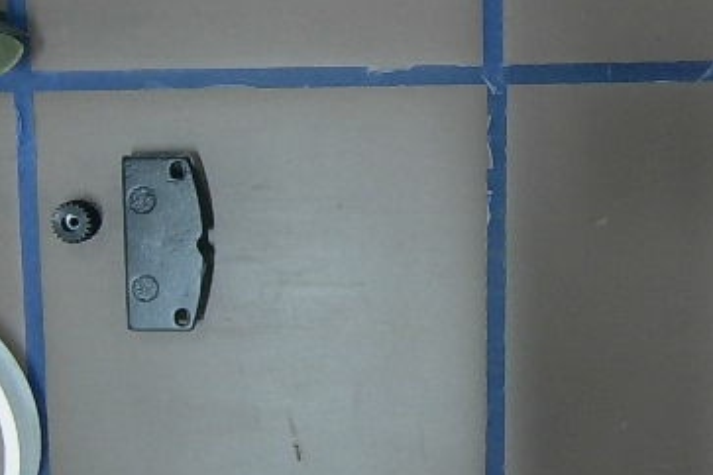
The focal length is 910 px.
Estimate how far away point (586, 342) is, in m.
0.460
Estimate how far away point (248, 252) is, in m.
0.466
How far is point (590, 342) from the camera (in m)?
0.460
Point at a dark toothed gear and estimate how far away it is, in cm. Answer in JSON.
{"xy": [77, 218], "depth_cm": 46.3}
